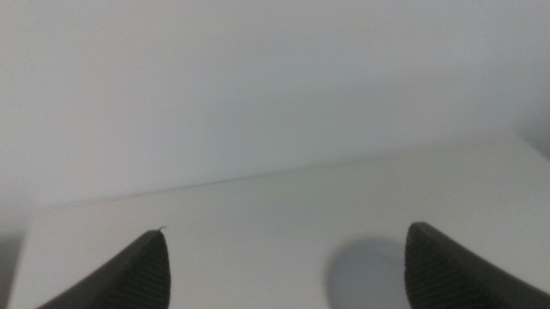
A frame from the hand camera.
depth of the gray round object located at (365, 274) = 58 centimeters
